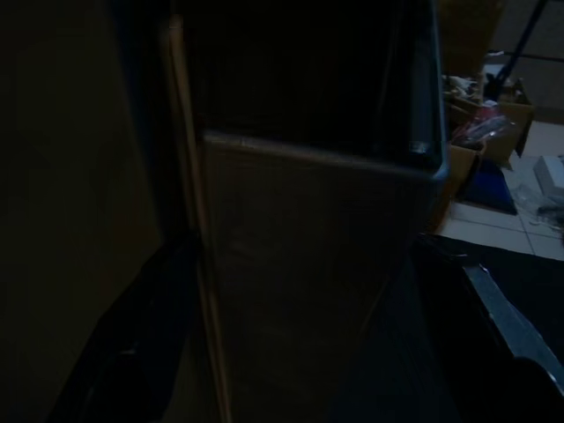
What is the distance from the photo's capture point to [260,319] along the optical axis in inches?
5.21

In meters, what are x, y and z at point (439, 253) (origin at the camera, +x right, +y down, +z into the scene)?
(0.036, 0.010, 0.083)

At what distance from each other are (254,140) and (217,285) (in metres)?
0.058

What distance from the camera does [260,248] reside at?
108 mm

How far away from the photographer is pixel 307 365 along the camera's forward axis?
13.3 centimetres

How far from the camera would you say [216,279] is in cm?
11.3

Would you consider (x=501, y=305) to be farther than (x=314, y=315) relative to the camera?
No

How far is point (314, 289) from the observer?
111 mm

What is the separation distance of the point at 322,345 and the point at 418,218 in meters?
0.058

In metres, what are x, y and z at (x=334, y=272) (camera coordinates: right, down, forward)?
(0.014, 0.018, 0.102)

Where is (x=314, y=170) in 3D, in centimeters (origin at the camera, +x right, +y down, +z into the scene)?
(0.6, -0.9, 7.8)

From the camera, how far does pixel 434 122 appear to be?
0.285 feet

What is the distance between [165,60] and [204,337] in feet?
0.297

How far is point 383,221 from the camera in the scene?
8.4cm

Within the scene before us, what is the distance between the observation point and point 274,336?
121 mm

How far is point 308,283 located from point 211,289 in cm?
3.3

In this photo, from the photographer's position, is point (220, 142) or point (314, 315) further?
point (314, 315)

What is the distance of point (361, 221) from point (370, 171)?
0.59 inches

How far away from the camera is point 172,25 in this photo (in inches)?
2.71

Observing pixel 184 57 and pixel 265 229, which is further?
pixel 265 229
